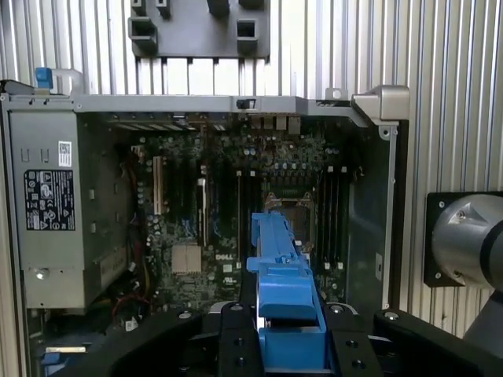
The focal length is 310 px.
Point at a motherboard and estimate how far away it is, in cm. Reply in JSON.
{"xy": [208, 174], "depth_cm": 41.5}
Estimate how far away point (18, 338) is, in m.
0.330
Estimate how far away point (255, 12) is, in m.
0.458
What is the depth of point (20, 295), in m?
0.326
